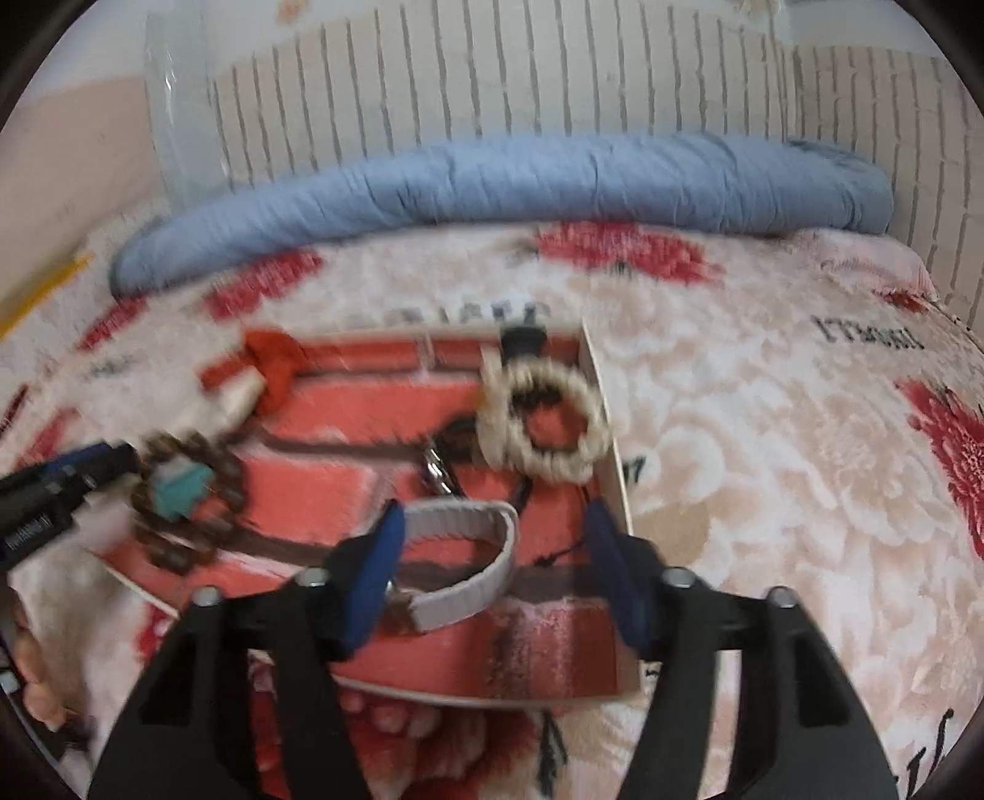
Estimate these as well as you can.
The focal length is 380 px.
[request] I'd like the distance from the camera to the floral blanket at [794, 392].
A. 9.3cm
B. 14.5cm
C. 22.7cm
D. 6.0cm
[reply] C
[request] How wide do my fingers need to spread to hold the cream scrunchie?
A. 3.5cm
B. 6.5cm
[reply] B
